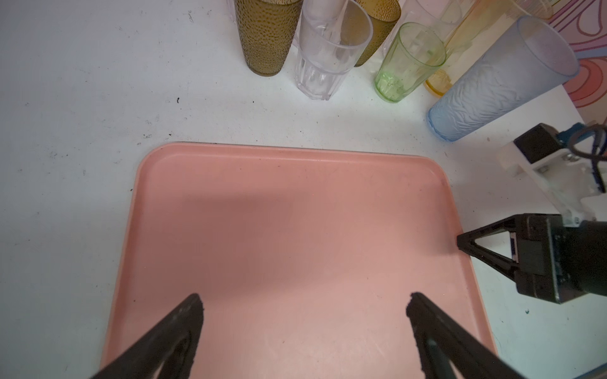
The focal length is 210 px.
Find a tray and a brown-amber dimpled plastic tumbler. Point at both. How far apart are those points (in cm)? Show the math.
Tray: at (304, 238), depth ≈ 23.7 cm
Brown-amber dimpled plastic tumbler: at (266, 19), depth ≈ 22.1 cm
Difference across the image ≈ 22.1 cm
Depth difference = 23.7 − 22.1 = 1.6 cm
Total distance = √(difference across the image² + depth difference²) = √(22.1² + 1.6²) = 22.2 cm
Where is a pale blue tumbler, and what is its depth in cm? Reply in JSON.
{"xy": [530, 62], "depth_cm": 21.7}
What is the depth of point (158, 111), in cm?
24.6
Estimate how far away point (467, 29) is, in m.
0.29
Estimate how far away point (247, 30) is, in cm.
23.9
